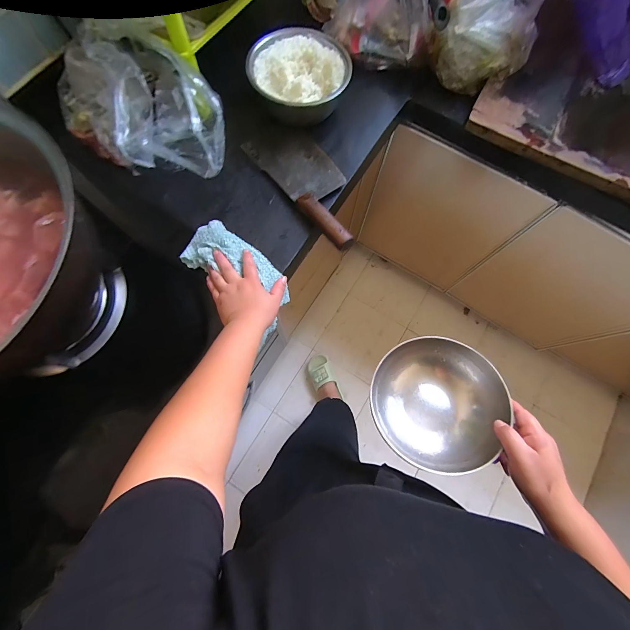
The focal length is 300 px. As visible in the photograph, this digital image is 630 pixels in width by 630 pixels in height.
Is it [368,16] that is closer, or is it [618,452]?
[368,16]

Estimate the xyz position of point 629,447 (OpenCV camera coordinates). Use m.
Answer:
(1.255, 0.529, 1.192)

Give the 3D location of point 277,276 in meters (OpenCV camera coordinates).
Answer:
(-0.064, -0.065, 0.501)

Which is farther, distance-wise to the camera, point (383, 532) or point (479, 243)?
point (479, 243)

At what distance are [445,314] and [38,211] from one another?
138.7cm

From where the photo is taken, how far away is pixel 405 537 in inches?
8.07

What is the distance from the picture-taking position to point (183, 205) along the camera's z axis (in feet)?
1.784

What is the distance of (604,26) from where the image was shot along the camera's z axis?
568 millimetres

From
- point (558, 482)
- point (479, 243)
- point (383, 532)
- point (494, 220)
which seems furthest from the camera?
point (479, 243)

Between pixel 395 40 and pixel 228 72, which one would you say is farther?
pixel 228 72

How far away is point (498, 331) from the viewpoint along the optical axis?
1.331 m

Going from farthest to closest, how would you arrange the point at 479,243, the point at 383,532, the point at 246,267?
1. the point at 479,243
2. the point at 246,267
3. the point at 383,532

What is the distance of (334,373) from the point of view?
1235mm

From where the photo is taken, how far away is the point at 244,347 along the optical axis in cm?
40.2

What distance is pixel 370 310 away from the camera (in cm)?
134.6

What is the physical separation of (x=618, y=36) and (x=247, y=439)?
147.8cm

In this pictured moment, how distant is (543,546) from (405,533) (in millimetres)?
112

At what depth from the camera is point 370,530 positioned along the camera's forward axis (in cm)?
20.8

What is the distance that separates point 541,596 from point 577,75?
0.885 meters

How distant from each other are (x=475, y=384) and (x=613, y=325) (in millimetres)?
898

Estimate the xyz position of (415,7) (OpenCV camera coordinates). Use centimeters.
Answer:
(17.9, -54.8, 53.3)

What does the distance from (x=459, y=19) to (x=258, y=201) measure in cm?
48.5

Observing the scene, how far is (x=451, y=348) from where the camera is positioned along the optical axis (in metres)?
0.442
